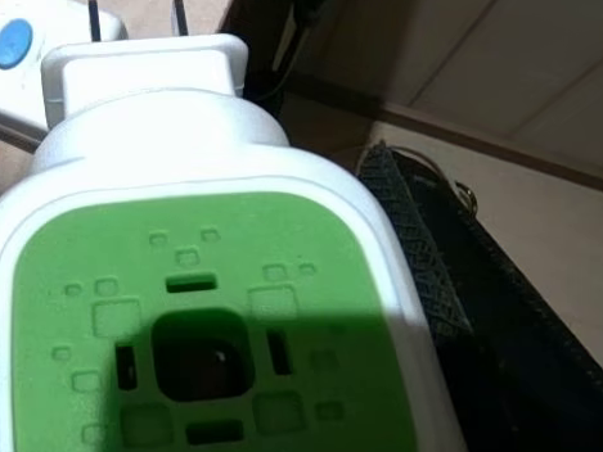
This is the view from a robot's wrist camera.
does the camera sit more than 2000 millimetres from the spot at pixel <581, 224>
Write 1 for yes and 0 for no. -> 0
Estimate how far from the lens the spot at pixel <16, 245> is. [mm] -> In camera coordinates, the spot at pixel <16, 245> has a depth of 84 millimetres.
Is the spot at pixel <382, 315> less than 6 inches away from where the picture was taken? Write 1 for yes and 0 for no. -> 1
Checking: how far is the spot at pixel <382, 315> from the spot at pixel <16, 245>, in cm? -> The vector from the spot at pixel <382, 315> to the spot at pixel <16, 245> has a length of 3.9 centimetres.
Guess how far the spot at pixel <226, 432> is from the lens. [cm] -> Relative to the camera, the spot at pixel <226, 432> sits at a depth of 8.2 centimetres.
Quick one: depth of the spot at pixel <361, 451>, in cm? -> In camera coordinates, the spot at pixel <361, 451> has a depth of 8.2 centimetres.
